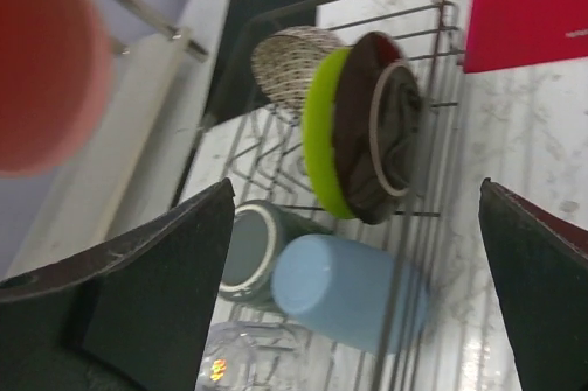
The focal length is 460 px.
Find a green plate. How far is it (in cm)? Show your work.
Position in the image: (318, 116)
Opposite edges: (325, 58), (329, 212)
Span in the image = √((329 - 325)² + (212 - 58)²) = 154 px
Actual span ≈ 12.3 cm
Depth = focal length · actual span / span in the image = 460 · 12.3 / 154 = 36.7 cm
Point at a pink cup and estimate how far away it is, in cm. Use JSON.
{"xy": [50, 69], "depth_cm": 20.8}
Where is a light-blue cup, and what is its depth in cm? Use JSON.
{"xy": [331, 280], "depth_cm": 28.5}
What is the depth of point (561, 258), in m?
0.089
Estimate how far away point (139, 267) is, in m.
0.087
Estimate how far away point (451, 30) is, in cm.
49.9
